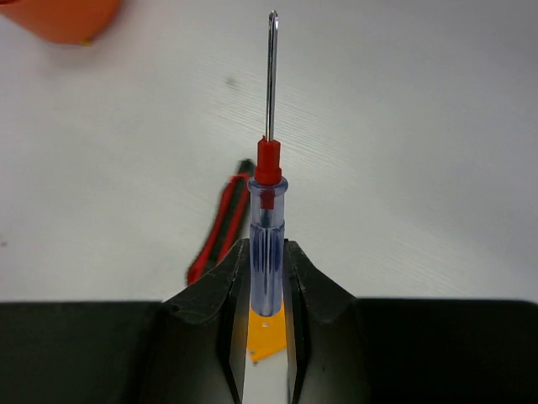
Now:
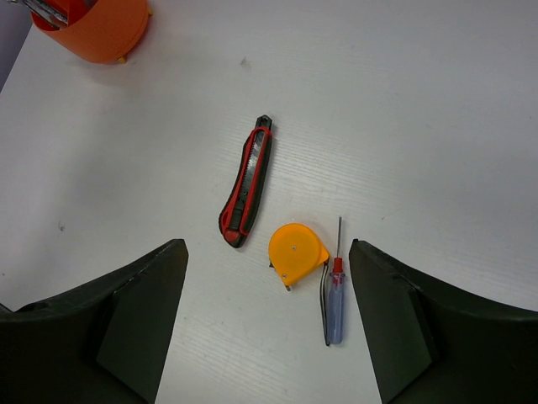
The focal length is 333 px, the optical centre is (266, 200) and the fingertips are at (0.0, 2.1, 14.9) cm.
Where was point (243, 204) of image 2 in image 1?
[214, 261]
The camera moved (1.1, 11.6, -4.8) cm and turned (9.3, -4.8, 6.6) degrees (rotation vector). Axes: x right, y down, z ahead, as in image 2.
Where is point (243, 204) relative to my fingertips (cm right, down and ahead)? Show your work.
Same point in image 1: (214, 261)
Lens distortion: small
Without the rotation = (214, 261) rotated by (-9.3, 4.8, -6.6) degrees = (251, 322)
Shift in y = 322 - 204 = 118 px
Pixels from centre = 322 - 200 = 122 px
Depth = (focal length × move down - pixels from centre × move ahead) / shift = (333 × 11.6 - 122 × (-4.8)) / 118 = (3862.8 - (-585.6)) / 118 = 4448.4 / 118 = 37.7 cm
Right of the camera = (x - centre x) × depth / focal length = (243 - 266) × 37.7 / 333 = -2.6 cm
Down from the camera = (y - centre y) × depth / focal length = (204 - 200) × 37.7 / 333 = 0.5 cm
From the fingertips = (right, down, depth) - fingertips = (-2.6, 0.5, 37.7) - (0.0, 2.1, 14.9) = (-2.6, -1.6, 22.8) cm
Between the fingers? no
